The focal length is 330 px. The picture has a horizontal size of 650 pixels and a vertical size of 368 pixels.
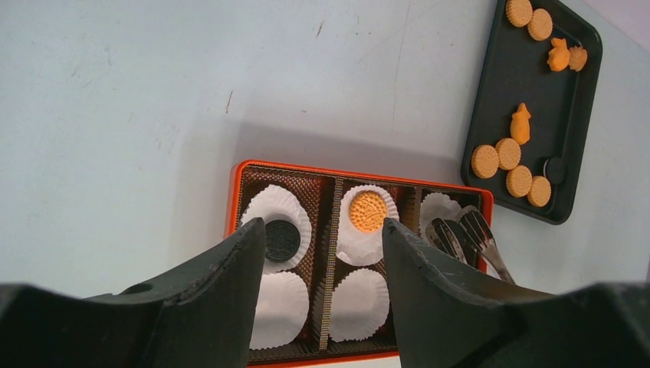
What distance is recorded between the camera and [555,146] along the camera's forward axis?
21.59 inches

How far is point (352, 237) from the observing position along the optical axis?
0.395 m

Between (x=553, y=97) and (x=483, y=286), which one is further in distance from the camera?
(x=553, y=97)

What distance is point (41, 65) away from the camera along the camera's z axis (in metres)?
0.291

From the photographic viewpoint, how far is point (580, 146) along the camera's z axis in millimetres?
541

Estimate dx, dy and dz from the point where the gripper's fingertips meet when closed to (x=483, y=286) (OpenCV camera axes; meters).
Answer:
(0.036, 0.004, -0.078)

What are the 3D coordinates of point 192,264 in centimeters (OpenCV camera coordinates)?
(-3.7, 2.2, 9.2)

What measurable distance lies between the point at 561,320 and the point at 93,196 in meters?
0.363

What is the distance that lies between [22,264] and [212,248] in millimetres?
300

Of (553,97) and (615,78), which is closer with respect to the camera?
(553,97)

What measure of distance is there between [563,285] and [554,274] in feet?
0.106

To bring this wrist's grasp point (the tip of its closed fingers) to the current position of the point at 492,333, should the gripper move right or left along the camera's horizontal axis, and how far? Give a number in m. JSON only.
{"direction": "right", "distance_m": 0.028}

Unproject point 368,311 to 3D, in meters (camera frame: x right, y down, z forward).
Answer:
(0.051, 0.154, 0.400)

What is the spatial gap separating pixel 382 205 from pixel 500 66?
300 millimetres

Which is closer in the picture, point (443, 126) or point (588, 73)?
point (443, 126)

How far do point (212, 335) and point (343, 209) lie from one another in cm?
31.1

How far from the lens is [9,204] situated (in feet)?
0.929

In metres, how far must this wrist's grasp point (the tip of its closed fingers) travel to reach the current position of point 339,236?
0.242

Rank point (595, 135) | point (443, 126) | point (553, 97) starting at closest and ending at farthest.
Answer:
point (443, 126) < point (553, 97) < point (595, 135)

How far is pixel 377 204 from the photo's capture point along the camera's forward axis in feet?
1.311

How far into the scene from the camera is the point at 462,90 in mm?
473

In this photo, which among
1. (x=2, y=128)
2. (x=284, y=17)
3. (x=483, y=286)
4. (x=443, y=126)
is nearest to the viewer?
(x=483, y=286)

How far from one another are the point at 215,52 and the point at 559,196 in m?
0.566

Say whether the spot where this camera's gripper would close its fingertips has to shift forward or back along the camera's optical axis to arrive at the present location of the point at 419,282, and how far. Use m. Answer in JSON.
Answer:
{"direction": "back", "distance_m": 0.062}

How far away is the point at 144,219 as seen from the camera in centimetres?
32.2

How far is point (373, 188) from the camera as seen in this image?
39.7 centimetres

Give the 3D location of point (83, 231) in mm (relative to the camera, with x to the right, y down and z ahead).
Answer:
(-226, 43, 304)
